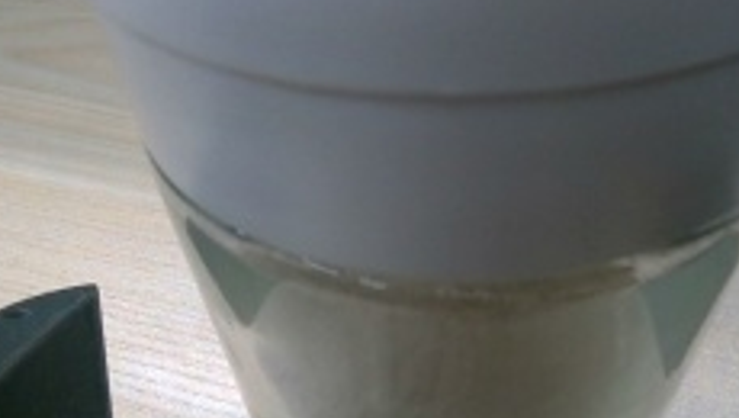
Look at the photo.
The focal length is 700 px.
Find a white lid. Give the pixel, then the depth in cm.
x=473, y=69, 5 centimetres
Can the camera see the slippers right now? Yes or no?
no
